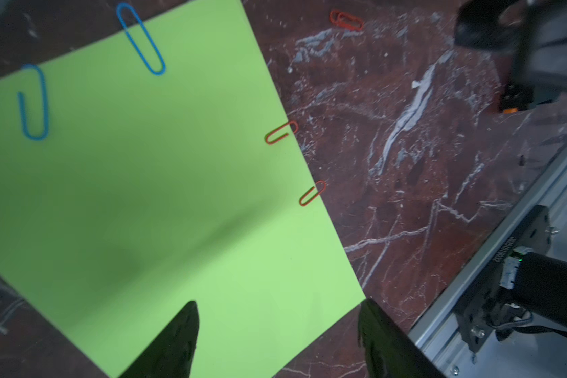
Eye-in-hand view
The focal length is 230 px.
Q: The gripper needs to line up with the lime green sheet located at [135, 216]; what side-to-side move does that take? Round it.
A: 7 centimeters to the left
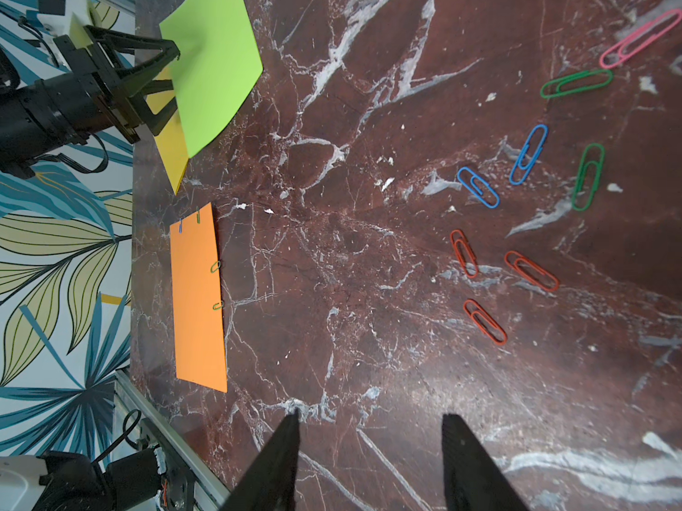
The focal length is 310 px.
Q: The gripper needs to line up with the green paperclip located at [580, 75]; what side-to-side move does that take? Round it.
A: 10 centimeters to the right
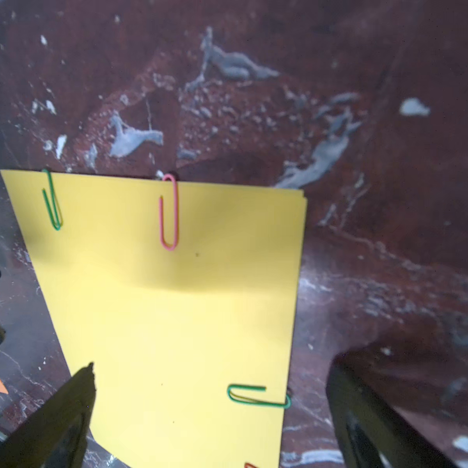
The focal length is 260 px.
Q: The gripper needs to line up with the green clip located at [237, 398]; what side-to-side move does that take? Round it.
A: 1 centimeter to the right
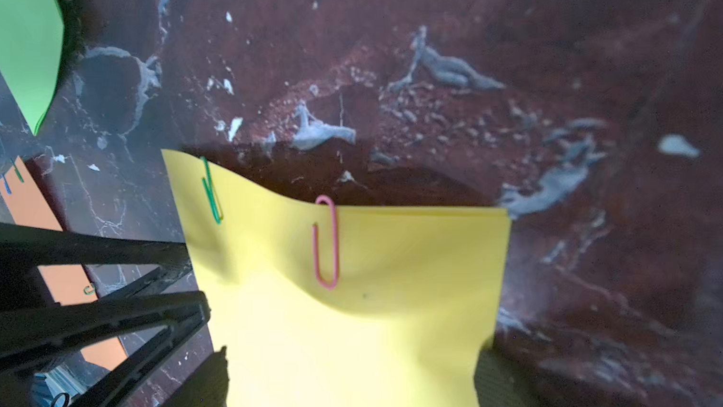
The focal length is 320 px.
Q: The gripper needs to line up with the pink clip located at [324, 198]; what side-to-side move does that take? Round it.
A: 1 centimeter to the left
